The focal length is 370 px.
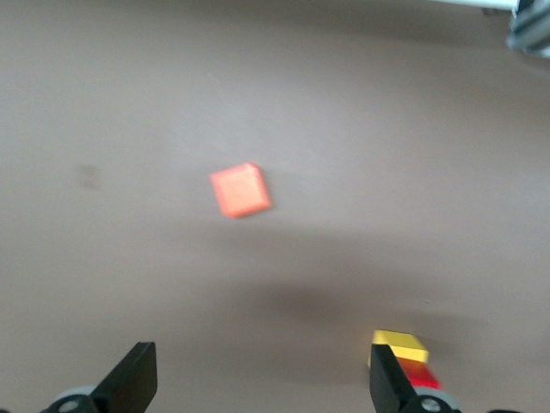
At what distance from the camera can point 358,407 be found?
480 mm

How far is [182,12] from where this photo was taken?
436mm

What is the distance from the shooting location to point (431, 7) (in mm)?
433

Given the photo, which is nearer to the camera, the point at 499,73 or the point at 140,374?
the point at 140,374

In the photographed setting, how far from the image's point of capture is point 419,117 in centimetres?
44.6

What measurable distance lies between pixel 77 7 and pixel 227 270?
1.183 ft

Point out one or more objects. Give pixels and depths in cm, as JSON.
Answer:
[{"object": "orange cube", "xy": [240, 191], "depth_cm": 41.1}]

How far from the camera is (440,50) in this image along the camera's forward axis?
0.438 metres

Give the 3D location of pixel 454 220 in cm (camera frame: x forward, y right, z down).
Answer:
(45.7, 23.1, 1.7)

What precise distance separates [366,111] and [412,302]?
0.253 m

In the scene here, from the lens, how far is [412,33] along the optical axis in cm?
43.6

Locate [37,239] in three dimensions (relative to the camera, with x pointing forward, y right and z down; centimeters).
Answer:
(46.1, -29.7, 4.2)

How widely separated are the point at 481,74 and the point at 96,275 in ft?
1.783

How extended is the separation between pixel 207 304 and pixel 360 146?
278 mm

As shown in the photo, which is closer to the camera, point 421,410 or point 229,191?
point 421,410

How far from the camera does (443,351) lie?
472 mm

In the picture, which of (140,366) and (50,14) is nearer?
(140,366)

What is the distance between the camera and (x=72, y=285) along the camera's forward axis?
46.6 centimetres
